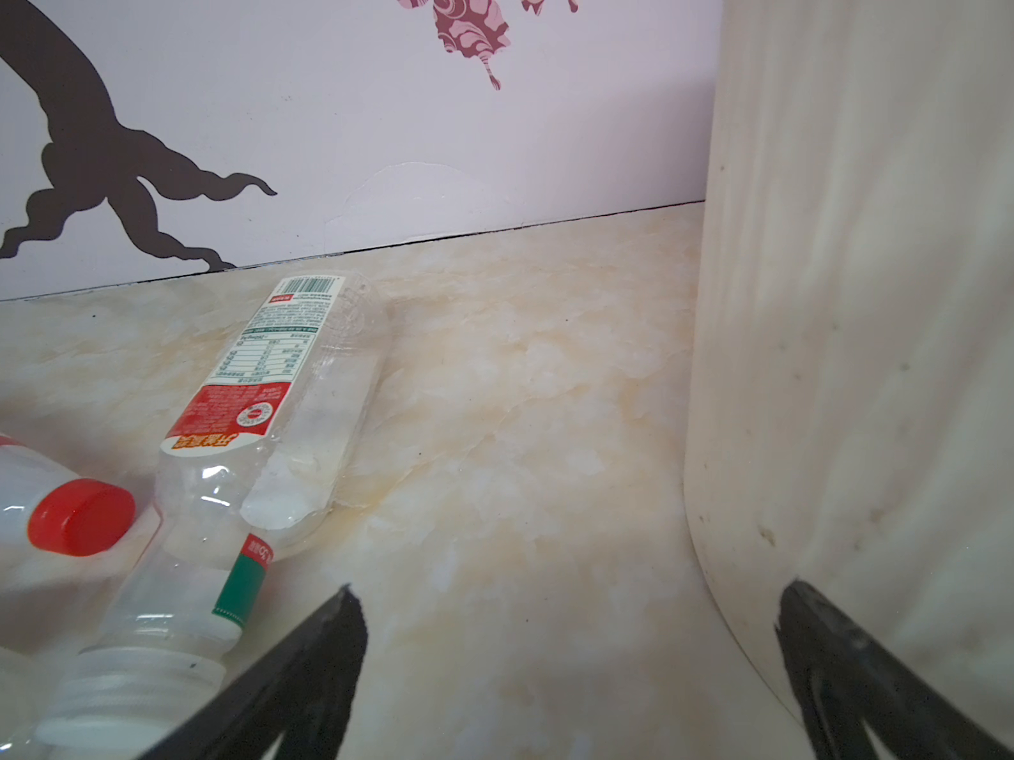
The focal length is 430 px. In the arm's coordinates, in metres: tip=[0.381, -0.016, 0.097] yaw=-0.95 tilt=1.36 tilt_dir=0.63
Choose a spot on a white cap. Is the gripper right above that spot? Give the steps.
White cap: at (130, 693)
Where the gripper would land: (582, 725)
Offset right in the image ≈ -0.133 m
Offset up in the image ≈ 0.001 m
Image right, in the arm's axes = (cos(yaw), sin(yaw)) = (cos(-0.95), sin(-0.95)) = (0.582, -0.813)
Image up, in the arm's axes = (-sin(yaw), cos(yaw)) = (0.813, 0.582)
Move = offset right · image right + offset up · image up = -0.133 · (0.582, -0.813) + 0.001 · (0.813, 0.582) = (-0.077, 0.109) m
Target = tip + move = (0.381, -0.016) + (-0.077, 0.109) = (0.304, 0.093) m
Length of the move = √((-0.077)² + 0.109²) = 0.133 m
Lined up (within 0.02 m)? 0.133 ≥ 0.02, so no
